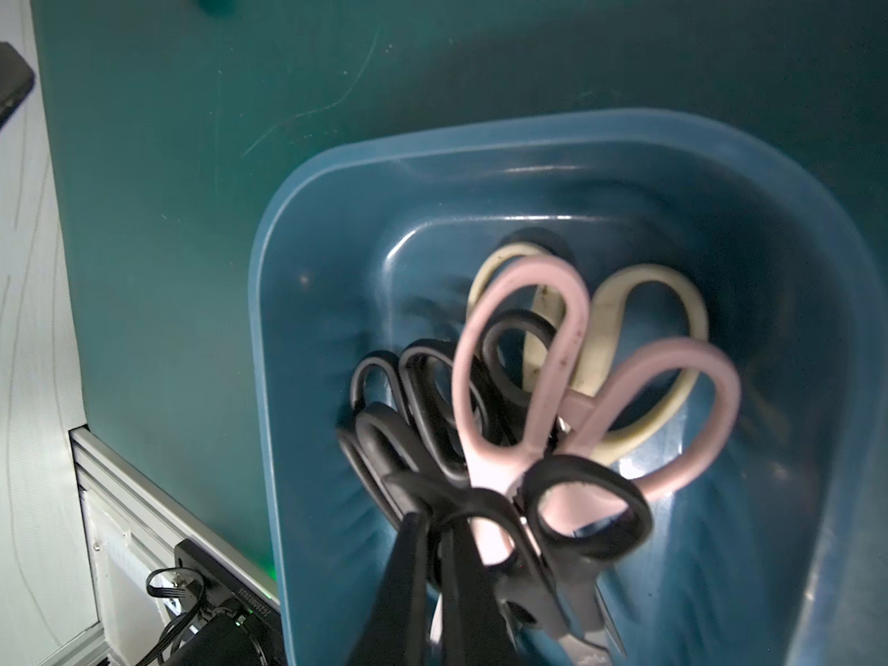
Input: pointing at the box at <282, 299>: required horizontal and vertical move
(in centimeters) Positive means right and down.
Output: -5.0, -3.5
Input: Camera distance of the box at <282, 299>? (in centimeters)
Output: 13.9
